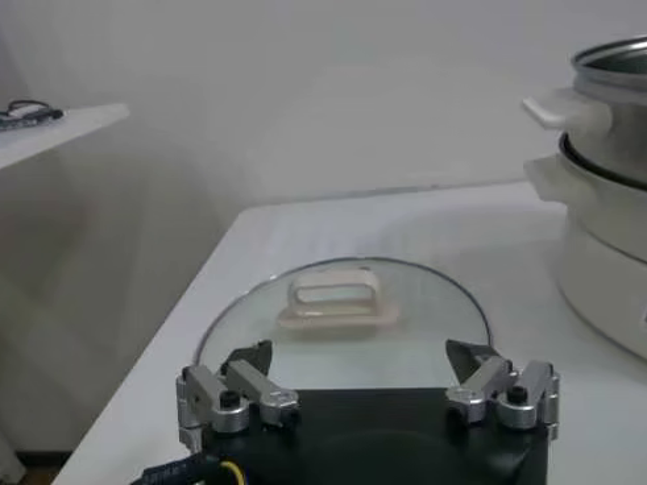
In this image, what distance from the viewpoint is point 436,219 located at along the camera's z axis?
2.032 feet

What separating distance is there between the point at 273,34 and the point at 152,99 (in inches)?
9.00

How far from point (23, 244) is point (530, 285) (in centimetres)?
93.1

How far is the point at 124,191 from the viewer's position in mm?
799

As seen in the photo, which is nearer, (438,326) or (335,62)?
(438,326)

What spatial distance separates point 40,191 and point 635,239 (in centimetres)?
91.9

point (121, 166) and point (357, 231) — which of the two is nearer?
point (357, 231)

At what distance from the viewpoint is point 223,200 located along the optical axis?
0.783 metres

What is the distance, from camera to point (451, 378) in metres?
0.358

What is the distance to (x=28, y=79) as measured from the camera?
725mm

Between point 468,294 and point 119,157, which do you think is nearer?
point 468,294

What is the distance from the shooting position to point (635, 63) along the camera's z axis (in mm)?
399

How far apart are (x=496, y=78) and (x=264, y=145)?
37.5cm

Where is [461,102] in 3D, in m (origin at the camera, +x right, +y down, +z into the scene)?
(0.211, -0.213, 0.651)

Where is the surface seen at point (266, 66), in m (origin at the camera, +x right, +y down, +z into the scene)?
(-0.086, -0.268, 0.665)

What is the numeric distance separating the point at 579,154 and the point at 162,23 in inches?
23.71

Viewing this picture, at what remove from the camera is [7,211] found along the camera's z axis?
849 millimetres

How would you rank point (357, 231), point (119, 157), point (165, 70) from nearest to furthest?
point (357, 231) → point (165, 70) → point (119, 157)

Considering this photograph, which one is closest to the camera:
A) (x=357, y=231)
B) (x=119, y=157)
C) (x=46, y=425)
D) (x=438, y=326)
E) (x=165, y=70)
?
(x=438, y=326)

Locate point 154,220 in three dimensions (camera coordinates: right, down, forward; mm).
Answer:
(-315, -41, 820)

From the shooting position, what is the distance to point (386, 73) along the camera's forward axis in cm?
64.6

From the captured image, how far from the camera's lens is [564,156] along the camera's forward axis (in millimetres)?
361

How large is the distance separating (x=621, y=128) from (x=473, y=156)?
0.400m
